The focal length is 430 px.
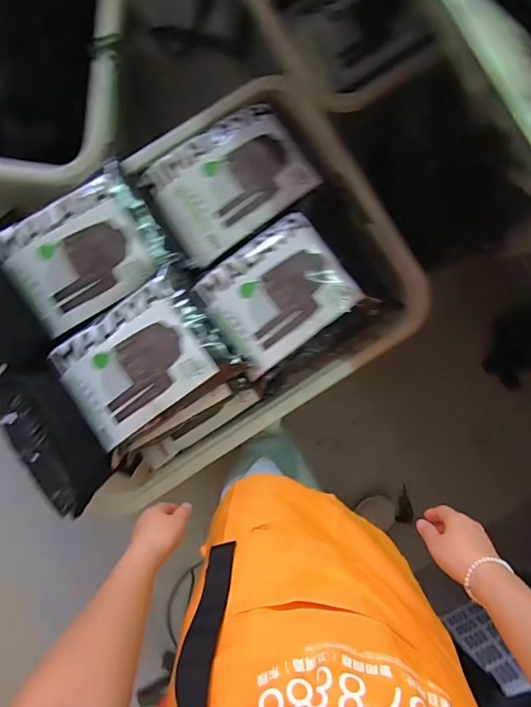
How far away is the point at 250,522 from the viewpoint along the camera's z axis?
0.591m

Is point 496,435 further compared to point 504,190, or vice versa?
point 496,435

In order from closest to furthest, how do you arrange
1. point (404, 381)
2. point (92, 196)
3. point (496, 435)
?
point (92, 196) < point (496, 435) < point (404, 381)

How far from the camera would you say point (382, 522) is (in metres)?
1.174

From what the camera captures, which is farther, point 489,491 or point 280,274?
point 489,491

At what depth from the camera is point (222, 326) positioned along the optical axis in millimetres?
785

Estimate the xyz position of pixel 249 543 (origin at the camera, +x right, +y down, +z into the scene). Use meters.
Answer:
(-0.020, 0.238, 0.540)

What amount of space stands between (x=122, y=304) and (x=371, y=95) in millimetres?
594

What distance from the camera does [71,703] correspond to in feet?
0.953

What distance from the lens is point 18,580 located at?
4.230ft

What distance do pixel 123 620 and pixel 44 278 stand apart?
2.035 ft

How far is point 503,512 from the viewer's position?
133.4cm

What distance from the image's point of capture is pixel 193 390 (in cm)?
75.8

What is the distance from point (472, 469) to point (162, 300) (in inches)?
45.16

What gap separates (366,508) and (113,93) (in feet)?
3.756

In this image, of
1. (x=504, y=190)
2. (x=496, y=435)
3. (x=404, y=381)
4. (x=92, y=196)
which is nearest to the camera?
(x=504, y=190)

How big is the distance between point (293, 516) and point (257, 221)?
0.515 m

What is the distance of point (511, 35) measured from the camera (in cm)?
44.1

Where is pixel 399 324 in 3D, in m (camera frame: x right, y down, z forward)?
(0.271, -0.059, 0.876)

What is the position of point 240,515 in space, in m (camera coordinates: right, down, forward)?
(-0.035, 0.231, 0.619)

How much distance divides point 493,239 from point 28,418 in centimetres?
82.1

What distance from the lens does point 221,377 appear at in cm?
80.0
